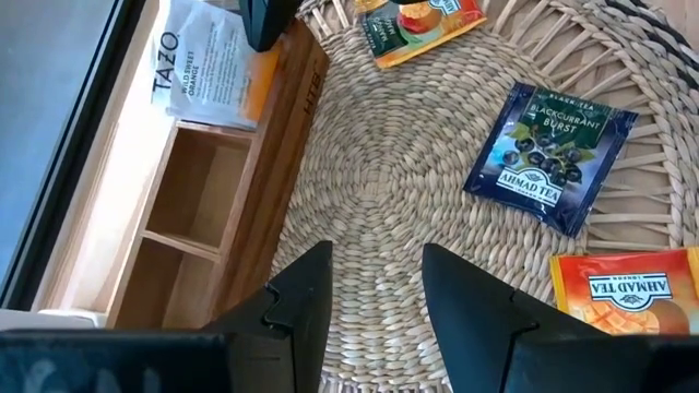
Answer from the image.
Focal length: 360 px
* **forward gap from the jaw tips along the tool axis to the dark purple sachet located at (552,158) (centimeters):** 9
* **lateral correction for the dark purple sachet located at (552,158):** right
